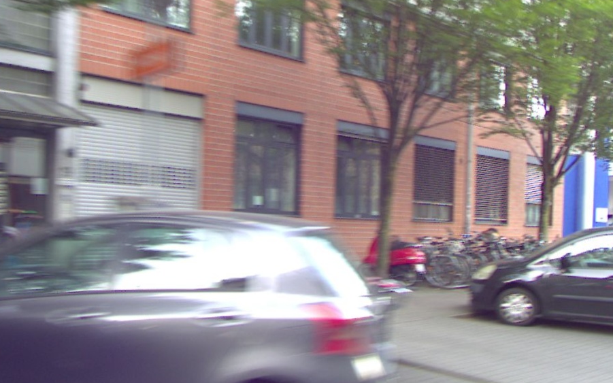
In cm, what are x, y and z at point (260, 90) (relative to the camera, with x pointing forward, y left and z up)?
(1614, 113, 230)

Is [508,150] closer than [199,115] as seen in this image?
No

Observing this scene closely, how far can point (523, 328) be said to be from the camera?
32.4 feet

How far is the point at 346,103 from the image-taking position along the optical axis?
18.5 metres

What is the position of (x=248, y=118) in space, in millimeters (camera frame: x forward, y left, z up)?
(16131, 1419, 1656)

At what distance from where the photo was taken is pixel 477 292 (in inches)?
446

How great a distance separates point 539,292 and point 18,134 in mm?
9209

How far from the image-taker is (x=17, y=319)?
3.79 meters

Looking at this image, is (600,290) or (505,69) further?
(505,69)

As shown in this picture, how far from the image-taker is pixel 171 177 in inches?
563

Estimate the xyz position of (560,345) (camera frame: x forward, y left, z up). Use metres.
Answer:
(8.91, -3.10, -1.85)

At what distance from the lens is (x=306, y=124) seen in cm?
1735

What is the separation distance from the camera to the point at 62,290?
4053mm

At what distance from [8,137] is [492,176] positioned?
1842 centimetres

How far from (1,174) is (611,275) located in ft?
32.9

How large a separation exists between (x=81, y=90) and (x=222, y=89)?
3.54m

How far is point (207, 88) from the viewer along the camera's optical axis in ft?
49.0

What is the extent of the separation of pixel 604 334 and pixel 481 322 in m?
1.67

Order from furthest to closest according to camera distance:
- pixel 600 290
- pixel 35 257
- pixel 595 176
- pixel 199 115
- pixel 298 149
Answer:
pixel 595 176 → pixel 298 149 → pixel 199 115 → pixel 600 290 → pixel 35 257

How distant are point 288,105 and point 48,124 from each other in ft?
21.0

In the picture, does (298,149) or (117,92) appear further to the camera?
(298,149)

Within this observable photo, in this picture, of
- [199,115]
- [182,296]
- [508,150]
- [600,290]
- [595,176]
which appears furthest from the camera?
[595,176]

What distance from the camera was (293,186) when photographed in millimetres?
17495
